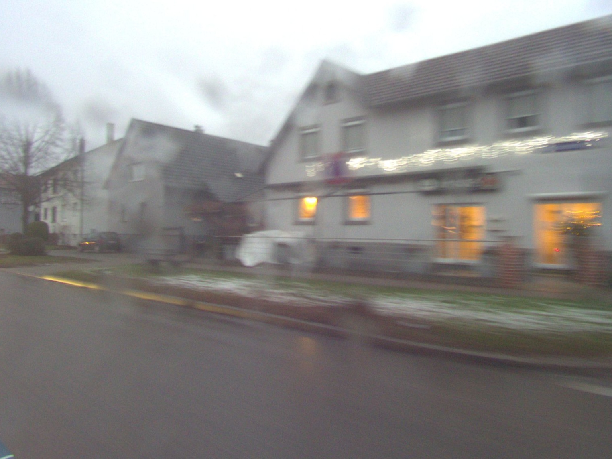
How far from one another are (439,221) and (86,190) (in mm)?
27892

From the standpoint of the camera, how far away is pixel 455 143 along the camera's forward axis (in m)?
14.6

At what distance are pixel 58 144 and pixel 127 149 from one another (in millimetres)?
5937

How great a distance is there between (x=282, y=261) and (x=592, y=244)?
390 inches

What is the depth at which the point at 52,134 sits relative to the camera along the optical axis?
21931 mm

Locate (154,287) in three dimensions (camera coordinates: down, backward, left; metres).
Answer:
(1.39, -9.82, 3.77)

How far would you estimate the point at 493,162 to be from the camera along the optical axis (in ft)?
45.6

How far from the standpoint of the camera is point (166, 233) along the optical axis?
81.2 feet

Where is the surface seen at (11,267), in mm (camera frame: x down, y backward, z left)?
(1541, -16269, 12304)

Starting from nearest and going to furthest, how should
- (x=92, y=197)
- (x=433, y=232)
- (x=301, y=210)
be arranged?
(x=433, y=232)
(x=301, y=210)
(x=92, y=197)

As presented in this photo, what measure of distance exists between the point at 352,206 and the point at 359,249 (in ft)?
5.98

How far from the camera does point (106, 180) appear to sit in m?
32.5

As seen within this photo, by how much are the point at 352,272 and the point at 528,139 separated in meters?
7.12

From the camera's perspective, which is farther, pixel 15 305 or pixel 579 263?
pixel 579 263

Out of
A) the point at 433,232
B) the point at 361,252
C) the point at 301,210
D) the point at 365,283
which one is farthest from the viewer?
the point at 301,210

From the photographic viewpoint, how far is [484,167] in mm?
13983

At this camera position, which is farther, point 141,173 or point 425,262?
point 141,173

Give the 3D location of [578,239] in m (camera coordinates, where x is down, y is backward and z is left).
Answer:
(0.26, -11.08, -7.33)

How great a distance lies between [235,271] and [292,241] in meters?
3.43

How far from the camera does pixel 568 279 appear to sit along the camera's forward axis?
501 inches

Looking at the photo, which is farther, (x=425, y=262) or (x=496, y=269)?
(x=425, y=262)

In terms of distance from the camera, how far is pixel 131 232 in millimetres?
27186

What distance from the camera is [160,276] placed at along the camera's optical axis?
11432 millimetres
